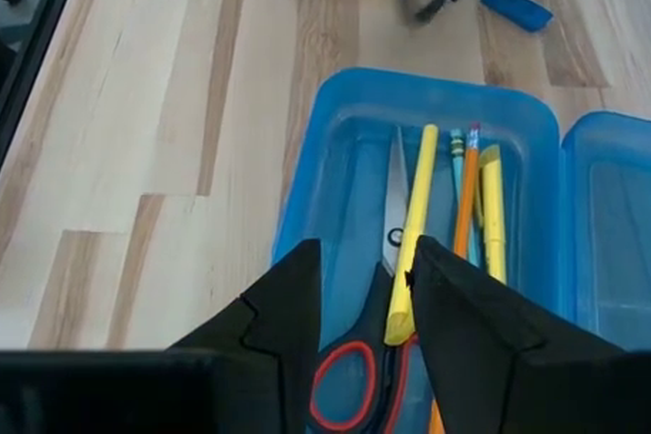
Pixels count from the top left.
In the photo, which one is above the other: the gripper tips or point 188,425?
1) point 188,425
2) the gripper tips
2
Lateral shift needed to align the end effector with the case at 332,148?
0.5cm left
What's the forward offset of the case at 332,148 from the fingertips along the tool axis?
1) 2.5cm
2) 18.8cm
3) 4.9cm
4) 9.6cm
2
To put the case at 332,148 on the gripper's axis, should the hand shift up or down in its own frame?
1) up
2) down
2
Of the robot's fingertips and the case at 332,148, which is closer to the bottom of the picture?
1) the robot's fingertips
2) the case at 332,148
1
